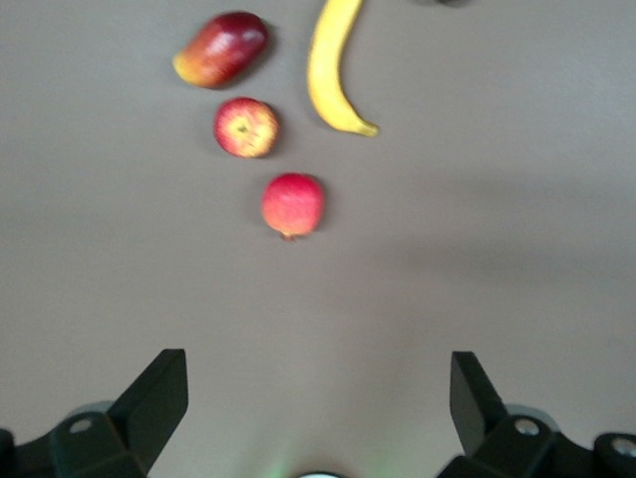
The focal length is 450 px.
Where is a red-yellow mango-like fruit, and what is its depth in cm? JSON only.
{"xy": [219, 48], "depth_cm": 51.9}
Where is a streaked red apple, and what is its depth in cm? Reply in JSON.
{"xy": [245, 127], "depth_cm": 52.8}
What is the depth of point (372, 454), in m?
0.682
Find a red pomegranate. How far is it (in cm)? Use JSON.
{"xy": [293, 204], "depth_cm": 54.3}
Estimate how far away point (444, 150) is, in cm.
58.6
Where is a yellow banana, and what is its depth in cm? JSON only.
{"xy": [333, 55], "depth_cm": 53.5}
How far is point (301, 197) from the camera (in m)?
0.545
